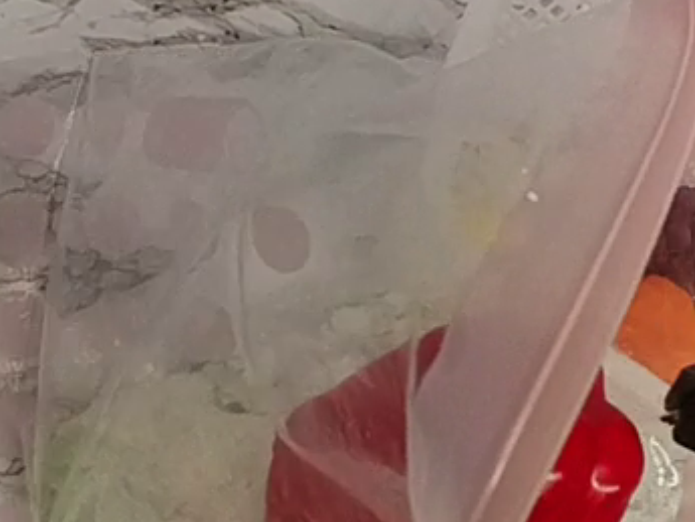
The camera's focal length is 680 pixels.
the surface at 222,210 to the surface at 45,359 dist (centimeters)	10.4
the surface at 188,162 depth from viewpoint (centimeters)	31.2
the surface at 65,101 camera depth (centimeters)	29.0
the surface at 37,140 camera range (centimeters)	27.9
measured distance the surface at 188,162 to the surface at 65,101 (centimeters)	6.5
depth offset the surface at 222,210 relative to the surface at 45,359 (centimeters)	5.1
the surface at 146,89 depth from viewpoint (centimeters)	31.3
